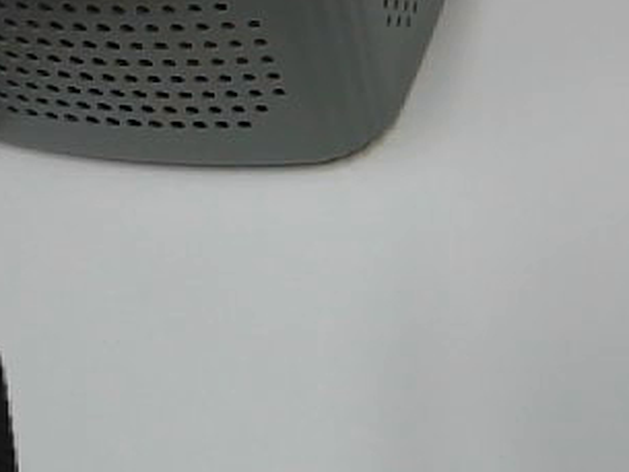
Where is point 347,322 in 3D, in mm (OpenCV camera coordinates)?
(14, 36, 425)

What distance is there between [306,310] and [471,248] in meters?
0.075

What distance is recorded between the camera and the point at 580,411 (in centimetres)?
38.1

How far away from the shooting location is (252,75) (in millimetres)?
425

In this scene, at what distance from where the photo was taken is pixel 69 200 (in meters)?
0.495

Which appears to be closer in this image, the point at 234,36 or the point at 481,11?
the point at 234,36

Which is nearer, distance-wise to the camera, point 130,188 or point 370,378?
point 370,378

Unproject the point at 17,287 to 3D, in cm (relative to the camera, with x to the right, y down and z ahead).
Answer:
(-13.1, 2.2, 47.2)

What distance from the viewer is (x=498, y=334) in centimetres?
40.7

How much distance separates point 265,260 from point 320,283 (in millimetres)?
29

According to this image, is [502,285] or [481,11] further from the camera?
[481,11]

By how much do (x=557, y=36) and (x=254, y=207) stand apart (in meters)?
0.173

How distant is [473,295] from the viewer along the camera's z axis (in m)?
0.419

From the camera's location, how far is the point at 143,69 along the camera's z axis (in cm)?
42.6

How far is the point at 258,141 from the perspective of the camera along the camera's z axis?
457mm

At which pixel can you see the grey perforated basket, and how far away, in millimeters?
(234, 7), 386 millimeters

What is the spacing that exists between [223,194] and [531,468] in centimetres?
19.1

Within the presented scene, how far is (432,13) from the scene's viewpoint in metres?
0.503
